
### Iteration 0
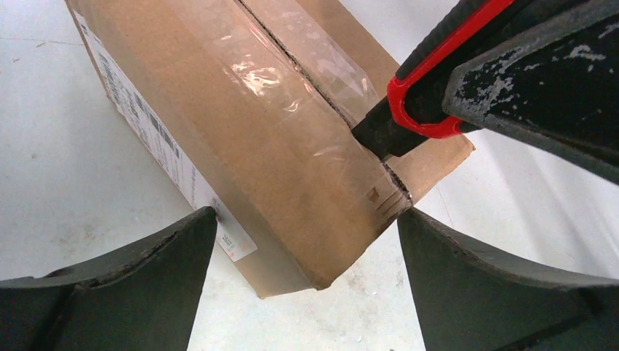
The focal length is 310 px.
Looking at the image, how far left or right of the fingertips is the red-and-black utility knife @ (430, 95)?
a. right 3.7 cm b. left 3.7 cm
a. right 3.7 cm

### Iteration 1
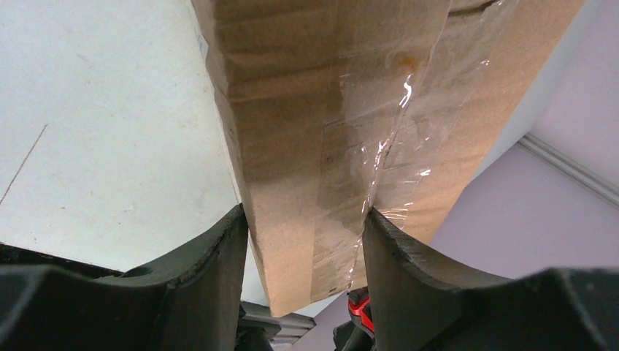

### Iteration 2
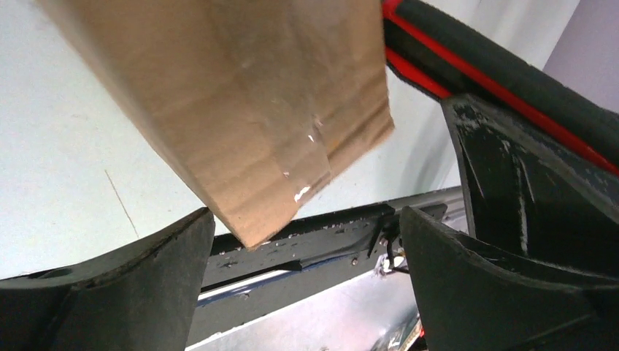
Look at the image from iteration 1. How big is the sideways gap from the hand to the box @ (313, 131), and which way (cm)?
Right 0.3 cm
